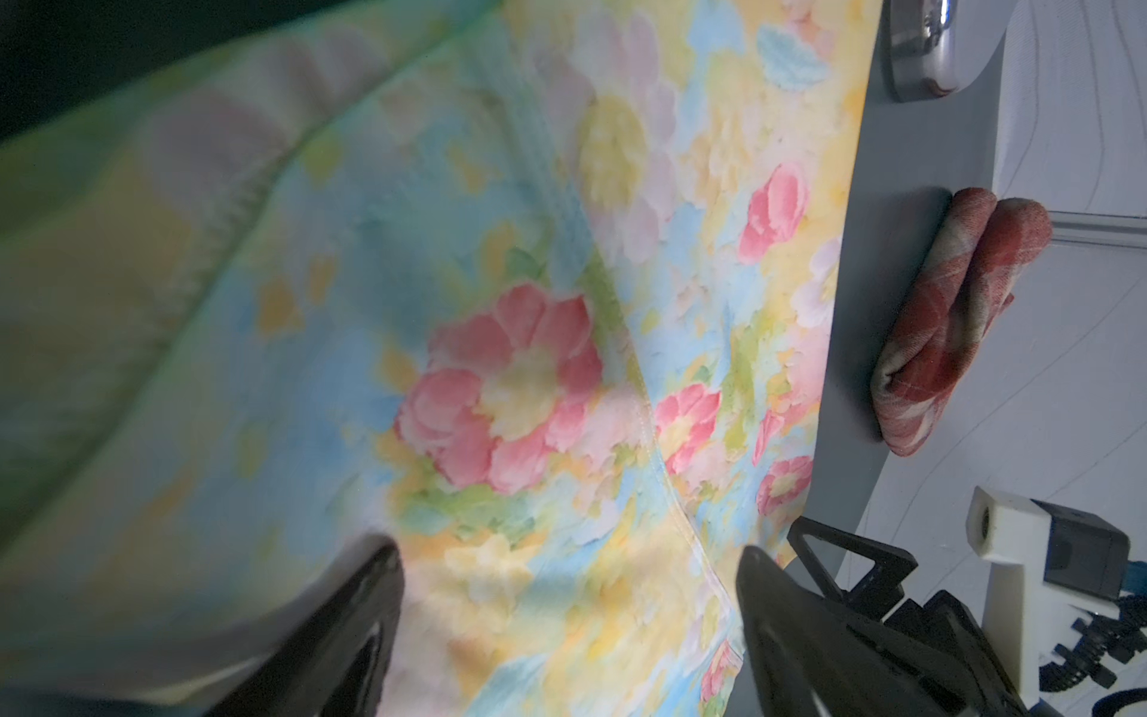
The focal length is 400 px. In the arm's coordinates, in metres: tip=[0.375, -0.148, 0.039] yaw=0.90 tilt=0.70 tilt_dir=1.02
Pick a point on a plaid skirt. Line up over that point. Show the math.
Plaid skirt: pixel (956, 322)
Spot straight below the gripper: (514, 513)
Gap right in the picture ≈ 0.425 m
Gap up in the picture ≈ -0.032 m (measured parallel to the ground, though from here the point appears above the landing spot)
Picture right, in the arm's axes = (cos(yaw), sin(yaw)) = (cos(0.90), sin(0.90)) = (0.622, 0.783)
Picture up, in the arm's axes = (-sin(yaw), cos(yaw)) = (-0.783, 0.622)
Move = gap right × picture right + gap up × picture up = 0.425 × (0.622, 0.783) + (-0.032) × (-0.783, 0.622) = (0.289, 0.313) m
Target = tip + move = (0.375, -0.148) + (0.289, 0.313) = (0.664, 0.165) m
Length of the move = √(0.289² + 0.313²) = 0.426 m
Lined up before the move (within 0.02 m)? 0.426 ≥ 0.02, so no
